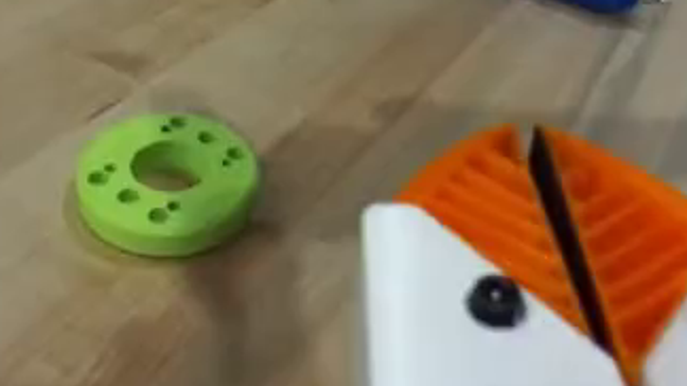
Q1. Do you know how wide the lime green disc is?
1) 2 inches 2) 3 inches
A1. 2) 3 inches

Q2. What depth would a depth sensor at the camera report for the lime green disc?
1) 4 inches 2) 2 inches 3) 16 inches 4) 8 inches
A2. 3) 16 inches

